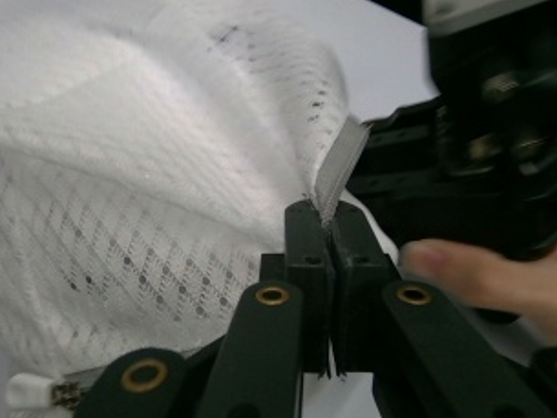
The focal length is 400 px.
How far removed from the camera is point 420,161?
0.530 ft

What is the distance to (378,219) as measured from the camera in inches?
5.73

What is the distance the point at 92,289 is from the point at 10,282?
3.0cm

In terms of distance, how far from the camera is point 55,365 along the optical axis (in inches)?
5.11

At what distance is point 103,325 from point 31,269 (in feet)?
0.10

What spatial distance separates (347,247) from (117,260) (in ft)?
0.27

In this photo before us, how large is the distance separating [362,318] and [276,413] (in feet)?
0.11

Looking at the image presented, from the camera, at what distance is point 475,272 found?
0.423 feet

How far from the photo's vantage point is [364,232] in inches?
3.54

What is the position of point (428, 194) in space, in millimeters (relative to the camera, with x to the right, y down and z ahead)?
(50, -5, 132)

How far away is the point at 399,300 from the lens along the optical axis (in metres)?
0.07

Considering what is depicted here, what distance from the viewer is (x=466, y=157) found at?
130 millimetres

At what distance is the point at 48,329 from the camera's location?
132 mm

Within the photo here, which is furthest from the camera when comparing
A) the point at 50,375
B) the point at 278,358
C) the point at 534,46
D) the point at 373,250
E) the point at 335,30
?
the point at 335,30

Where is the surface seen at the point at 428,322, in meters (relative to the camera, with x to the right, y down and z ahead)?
(0.024, 0.018, 0.064)

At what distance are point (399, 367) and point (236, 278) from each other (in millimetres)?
73

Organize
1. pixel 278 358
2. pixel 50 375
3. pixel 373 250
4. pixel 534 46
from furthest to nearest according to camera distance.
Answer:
1. pixel 50 375
2. pixel 534 46
3. pixel 373 250
4. pixel 278 358

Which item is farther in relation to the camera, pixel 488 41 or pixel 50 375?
pixel 50 375

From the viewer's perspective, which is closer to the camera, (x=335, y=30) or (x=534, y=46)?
(x=534, y=46)

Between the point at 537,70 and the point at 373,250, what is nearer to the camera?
the point at 373,250

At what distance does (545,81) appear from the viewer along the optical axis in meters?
0.10

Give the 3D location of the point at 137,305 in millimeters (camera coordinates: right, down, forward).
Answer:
(-46, 32, 131)
